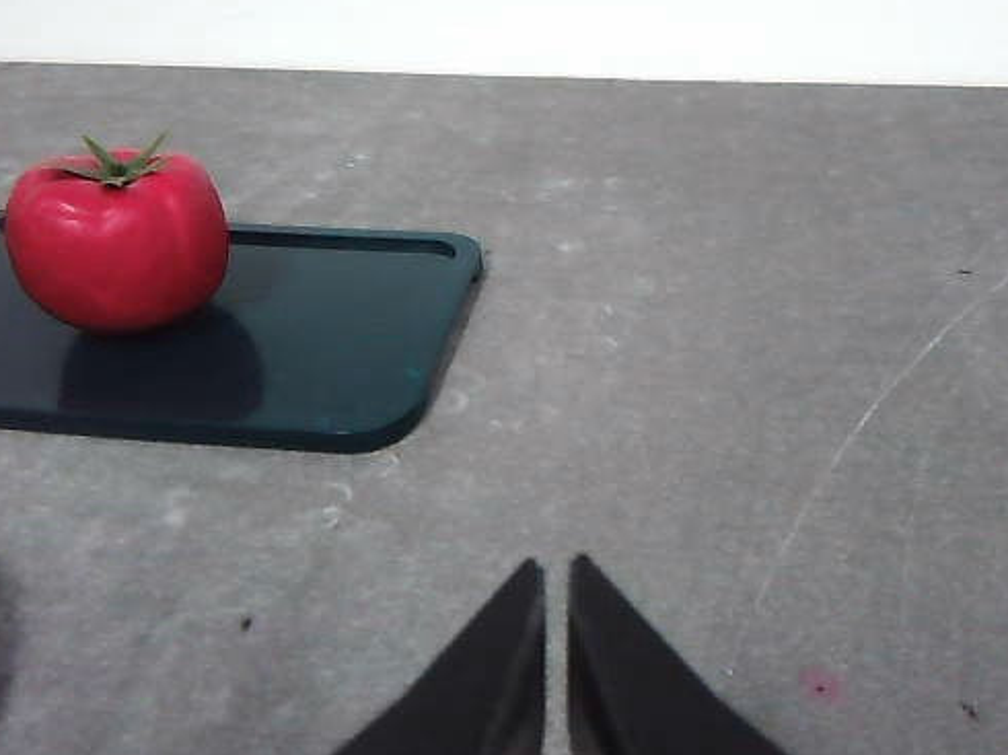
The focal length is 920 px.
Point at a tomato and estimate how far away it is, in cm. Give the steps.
Location: (118, 237)
Opposite edges: (112, 149), (122, 332)
Size in the image = √((122 − 112)² + (332 − 149)²) = 183 px
Actual size ≈ 7.5 cm
Distance from the camera = focal length × actual size ÷ size in the image = 920 × 7.5 ÷ 183 = 37.7 cm
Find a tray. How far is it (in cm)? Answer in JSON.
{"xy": [319, 340], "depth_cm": 38.3}
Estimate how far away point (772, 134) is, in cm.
59.6
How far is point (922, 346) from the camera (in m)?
0.384
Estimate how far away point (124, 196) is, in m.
0.354
